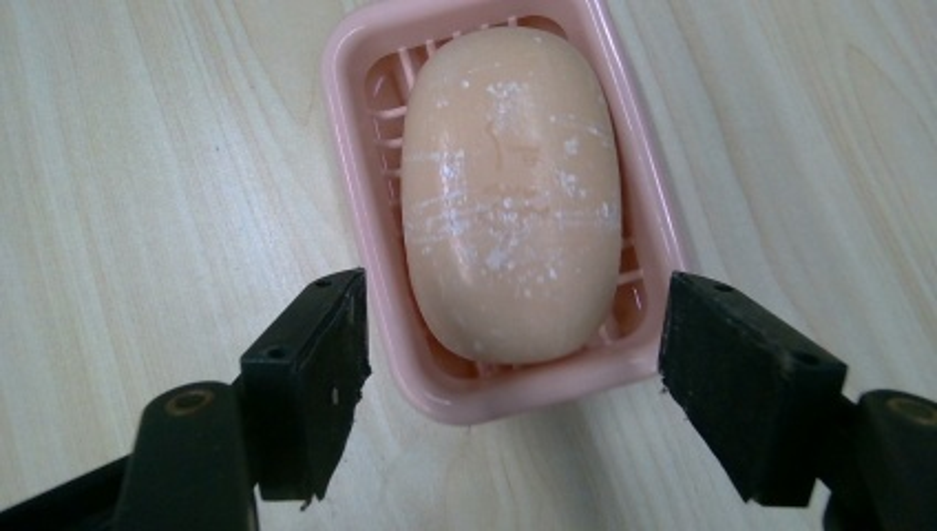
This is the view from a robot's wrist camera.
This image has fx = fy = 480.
Q: Image-space vertical direction needed to move the tan oval soap bar onto the pink soap dish at pixel <467, 392>: up or down?
A: Down.
Q: Is the tan oval soap bar too wide for fingers limited to a 2.5 cm opening?
A: Yes.
